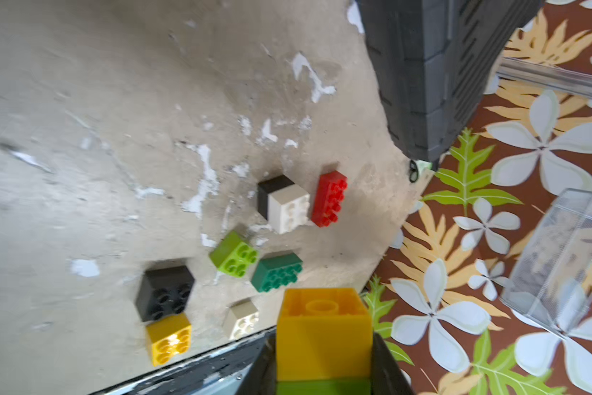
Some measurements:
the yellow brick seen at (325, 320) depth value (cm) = 7.9
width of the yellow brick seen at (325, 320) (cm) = 3.2
